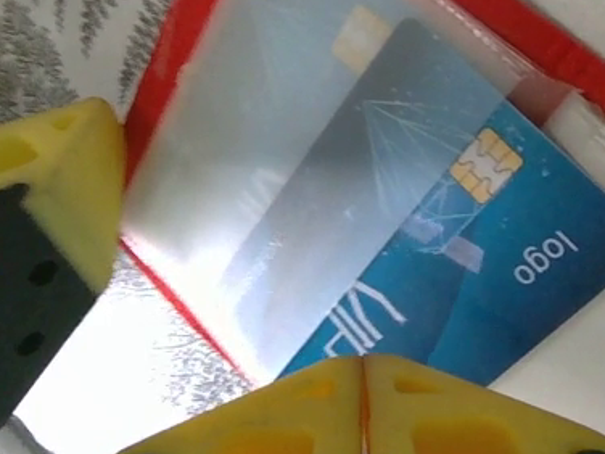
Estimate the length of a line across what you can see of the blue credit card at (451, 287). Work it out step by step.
Physical size: about 3.1 cm
Edges: (395, 236), (525, 354)
Size in the image = sqrt((525 - 395)^2 + (354 - 236)^2) = 176 px
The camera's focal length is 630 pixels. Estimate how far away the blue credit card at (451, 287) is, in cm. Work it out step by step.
Distance = focal length * physical size / size in the image = 630 * 3.1 / 176 = 11.1 cm
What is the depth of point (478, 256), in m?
0.111
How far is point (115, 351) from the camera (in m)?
0.185
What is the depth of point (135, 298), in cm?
17.6
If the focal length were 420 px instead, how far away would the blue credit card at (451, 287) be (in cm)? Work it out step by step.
Distance = focal length * physical size / size in the image = 420 * 3.1 / 176 = 7.4 cm
